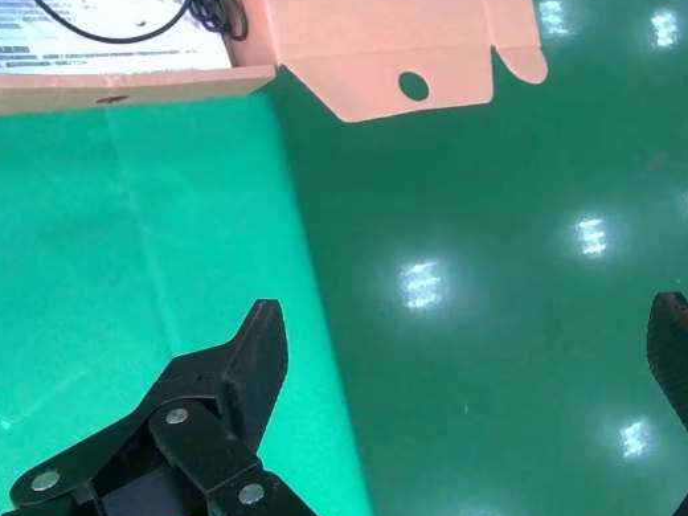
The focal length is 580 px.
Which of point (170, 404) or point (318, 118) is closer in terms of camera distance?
point (170, 404)

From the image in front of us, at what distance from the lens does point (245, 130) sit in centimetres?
39.3

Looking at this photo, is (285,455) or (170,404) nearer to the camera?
(170,404)

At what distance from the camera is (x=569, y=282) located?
0.47m

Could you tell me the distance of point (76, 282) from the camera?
1.150ft

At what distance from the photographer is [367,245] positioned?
411mm

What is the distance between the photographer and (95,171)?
0.36m

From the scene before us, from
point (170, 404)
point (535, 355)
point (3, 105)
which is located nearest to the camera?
point (170, 404)

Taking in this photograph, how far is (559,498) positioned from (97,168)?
422mm

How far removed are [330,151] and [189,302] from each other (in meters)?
0.14

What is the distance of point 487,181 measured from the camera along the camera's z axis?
0.44 meters

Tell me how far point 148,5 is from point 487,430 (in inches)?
14.57

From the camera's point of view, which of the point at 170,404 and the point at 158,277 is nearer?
the point at 170,404

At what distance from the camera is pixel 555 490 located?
0.46 m

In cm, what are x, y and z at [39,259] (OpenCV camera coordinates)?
(-16.5, 0.2, 34.4)

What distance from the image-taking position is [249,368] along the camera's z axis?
0.408 feet

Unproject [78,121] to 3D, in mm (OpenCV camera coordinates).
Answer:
(-149, -78, 357)

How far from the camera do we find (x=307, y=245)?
0.40m

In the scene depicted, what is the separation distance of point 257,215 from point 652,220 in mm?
354

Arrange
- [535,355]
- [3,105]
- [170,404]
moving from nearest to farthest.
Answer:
[170,404] < [3,105] < [535,355]

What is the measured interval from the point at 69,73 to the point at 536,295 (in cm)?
35.1

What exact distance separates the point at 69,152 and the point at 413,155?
0.710ft

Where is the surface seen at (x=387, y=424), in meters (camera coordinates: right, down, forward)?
(0.031, 0.119, 0.410)
